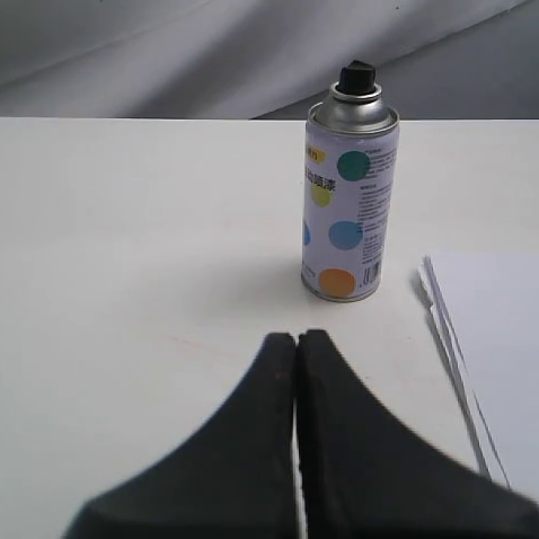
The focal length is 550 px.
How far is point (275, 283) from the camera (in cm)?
41.4
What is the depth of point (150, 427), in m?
0.309
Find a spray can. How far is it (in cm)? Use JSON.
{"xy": [352, 130], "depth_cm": 31.9}
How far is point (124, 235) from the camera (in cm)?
46.4
